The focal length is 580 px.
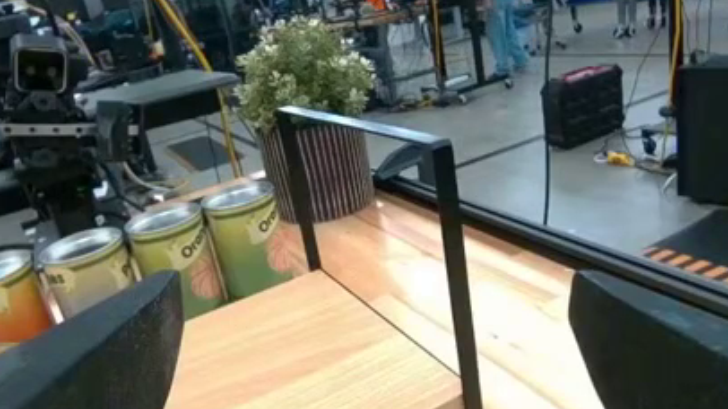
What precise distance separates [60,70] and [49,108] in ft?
0.124

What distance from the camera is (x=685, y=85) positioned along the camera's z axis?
7.889 feet

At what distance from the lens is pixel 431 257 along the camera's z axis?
571mm

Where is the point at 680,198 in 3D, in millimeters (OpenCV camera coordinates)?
(1336, -28, 2529)

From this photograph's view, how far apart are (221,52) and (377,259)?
4.259 m

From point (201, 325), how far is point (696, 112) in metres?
2.488

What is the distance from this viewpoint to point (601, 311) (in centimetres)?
9.9

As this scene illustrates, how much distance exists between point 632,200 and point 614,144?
77.4 centimetres

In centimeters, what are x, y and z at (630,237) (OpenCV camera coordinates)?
(99.4, 12.3, 223.4)

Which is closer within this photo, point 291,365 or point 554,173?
point 291,365

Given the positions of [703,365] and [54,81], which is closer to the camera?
[703,365]

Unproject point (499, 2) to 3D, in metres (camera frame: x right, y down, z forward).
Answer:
(0.995, -1.496, 4.324)

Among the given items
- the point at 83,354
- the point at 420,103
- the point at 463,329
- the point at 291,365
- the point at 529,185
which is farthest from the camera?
the point at 420,103

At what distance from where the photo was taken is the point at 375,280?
21.38 inches

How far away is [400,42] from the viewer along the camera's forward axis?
15.461 ft

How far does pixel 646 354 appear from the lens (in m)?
0.088

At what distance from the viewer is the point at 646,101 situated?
3614 mm

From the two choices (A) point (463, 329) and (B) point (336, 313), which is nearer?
(A) point (463, 329)

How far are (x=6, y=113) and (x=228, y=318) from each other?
297 millimetres

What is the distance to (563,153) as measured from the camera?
326.9 centimetres

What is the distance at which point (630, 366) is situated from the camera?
0.092m

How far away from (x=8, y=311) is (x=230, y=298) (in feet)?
0.579

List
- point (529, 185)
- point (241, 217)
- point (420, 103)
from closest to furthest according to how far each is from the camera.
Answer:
point (241, 217), point (529, 185), point (420, 103)
